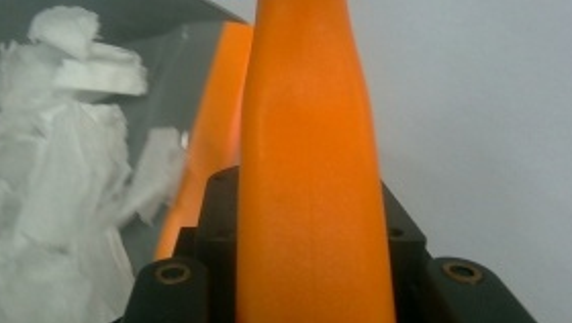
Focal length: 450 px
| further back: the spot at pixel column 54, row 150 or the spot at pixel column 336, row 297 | spot at pixel column 54, row 150 |
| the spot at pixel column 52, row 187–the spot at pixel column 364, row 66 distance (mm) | 127 |
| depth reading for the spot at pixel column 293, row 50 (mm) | 86 |
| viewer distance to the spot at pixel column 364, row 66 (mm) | 175 |
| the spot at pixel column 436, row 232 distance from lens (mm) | 143 |
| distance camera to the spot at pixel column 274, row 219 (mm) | 73 |
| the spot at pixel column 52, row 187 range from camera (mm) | 159 |
